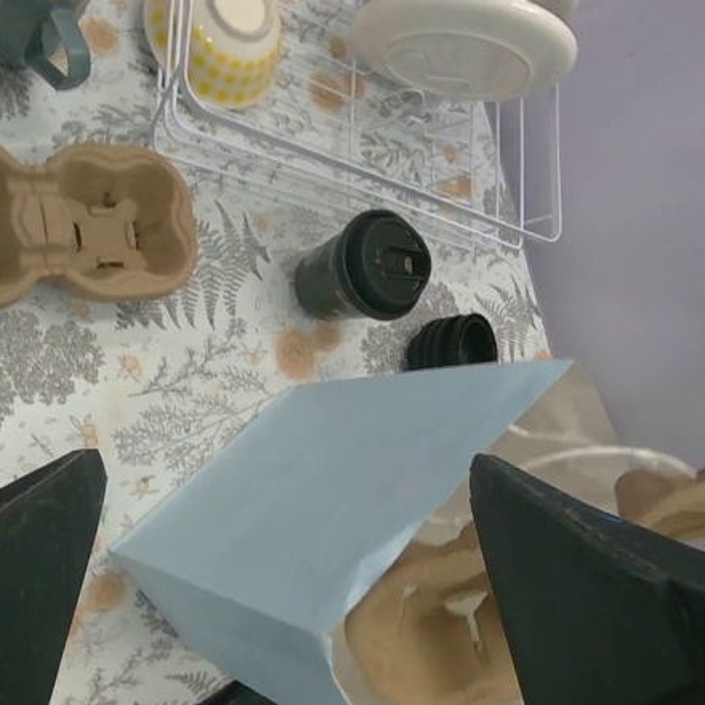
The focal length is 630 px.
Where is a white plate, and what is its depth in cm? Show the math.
Location: (457, 48)
Edges: (351, 50), (576, 50)
Span in pixels = 576 - 351 = 225 px
Physical span: about 19.8 cm
Distance = focal length * physical span / span in pixels = 630 * 19.8 / 225 = 55.4 cm
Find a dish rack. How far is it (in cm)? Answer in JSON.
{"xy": [346, 140], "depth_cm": 62.5}
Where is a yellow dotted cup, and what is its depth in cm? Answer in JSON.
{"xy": [236, 32], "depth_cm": 47.9}
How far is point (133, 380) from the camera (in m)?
0.48
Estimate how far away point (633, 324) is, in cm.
73.4
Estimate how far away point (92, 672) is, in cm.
45.0
